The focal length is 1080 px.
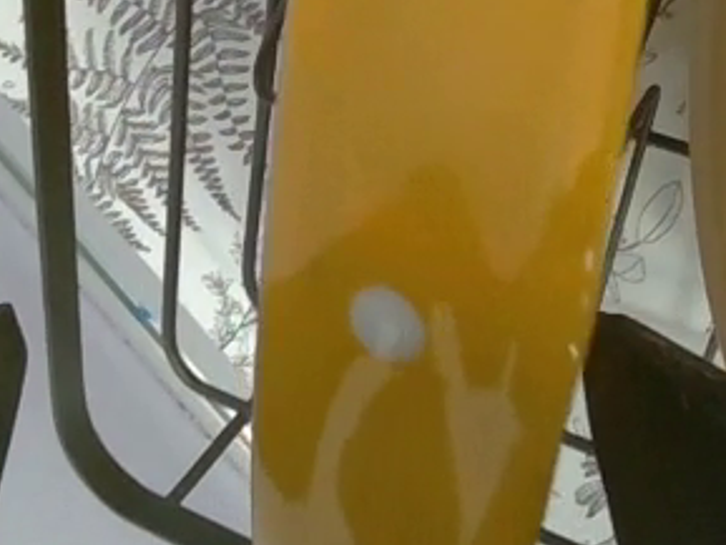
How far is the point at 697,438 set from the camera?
0.362 feet

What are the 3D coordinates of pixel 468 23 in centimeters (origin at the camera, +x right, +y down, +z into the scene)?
(0.7, -1.8, 7.7)

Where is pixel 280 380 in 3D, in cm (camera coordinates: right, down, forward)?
(-0.7, 0.9, 9.4)

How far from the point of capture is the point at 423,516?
9.4 centimetres

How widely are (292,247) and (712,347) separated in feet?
0.67

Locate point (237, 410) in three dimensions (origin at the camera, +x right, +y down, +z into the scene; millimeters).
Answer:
(-44, 48, 378)

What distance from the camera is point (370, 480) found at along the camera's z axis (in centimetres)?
9.5

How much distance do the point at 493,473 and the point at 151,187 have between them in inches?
11.04

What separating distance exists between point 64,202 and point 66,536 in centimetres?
23.8

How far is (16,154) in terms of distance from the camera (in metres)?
0.40

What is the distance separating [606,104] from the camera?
0.251 feet

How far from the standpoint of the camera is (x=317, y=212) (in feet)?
0.28

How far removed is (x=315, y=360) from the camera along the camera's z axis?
0.09 m

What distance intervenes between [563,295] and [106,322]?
0.34 meters

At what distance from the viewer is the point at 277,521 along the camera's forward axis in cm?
10.3

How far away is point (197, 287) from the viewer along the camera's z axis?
36.8 centimetres

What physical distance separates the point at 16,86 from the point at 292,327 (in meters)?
0.29

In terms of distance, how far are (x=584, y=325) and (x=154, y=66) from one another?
0.27 meters
